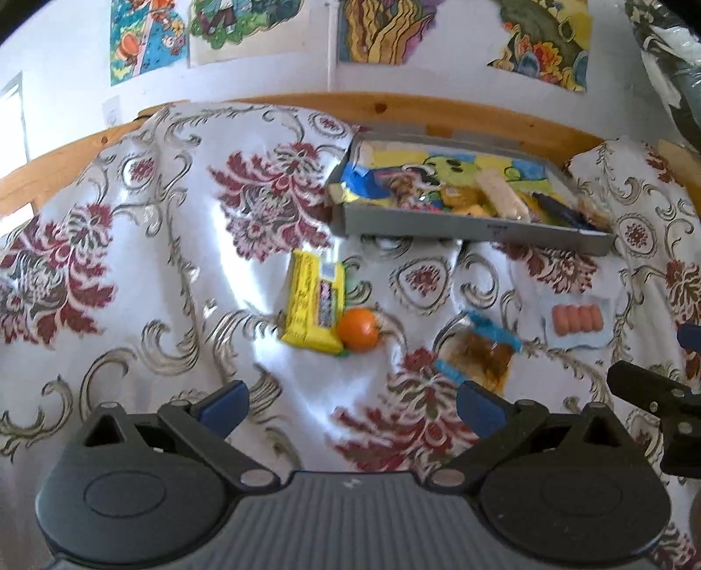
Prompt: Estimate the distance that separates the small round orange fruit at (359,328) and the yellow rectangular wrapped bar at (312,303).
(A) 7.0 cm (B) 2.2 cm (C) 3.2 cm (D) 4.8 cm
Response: D

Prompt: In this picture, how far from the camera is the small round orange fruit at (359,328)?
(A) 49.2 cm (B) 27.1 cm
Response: B

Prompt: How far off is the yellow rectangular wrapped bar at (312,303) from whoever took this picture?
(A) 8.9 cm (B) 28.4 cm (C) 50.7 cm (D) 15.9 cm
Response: B

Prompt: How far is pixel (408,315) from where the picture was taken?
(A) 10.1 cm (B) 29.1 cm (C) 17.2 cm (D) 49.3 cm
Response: B

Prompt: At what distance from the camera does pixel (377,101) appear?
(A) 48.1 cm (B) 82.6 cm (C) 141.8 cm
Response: A

